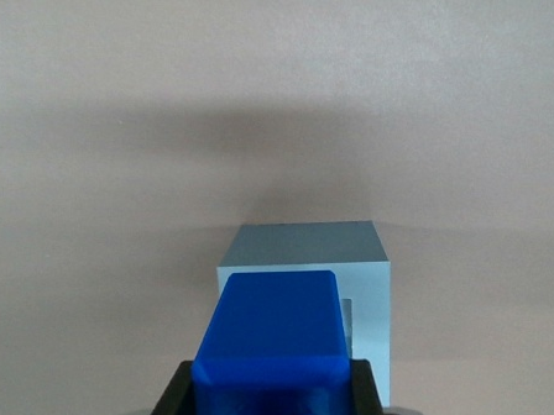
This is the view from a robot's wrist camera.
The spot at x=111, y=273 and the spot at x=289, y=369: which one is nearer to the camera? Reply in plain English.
The spot at x=289, y=369 is nearer.
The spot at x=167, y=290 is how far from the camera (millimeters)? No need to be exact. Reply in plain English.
Close to 340 mm.
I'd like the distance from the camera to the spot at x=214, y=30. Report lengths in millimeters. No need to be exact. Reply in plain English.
Somewhere near 298 mm.
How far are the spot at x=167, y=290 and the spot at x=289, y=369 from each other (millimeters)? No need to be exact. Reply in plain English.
Roughly 223 mm in a straight line.
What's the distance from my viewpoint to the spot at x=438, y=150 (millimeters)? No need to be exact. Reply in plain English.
The depth is 303 mm.
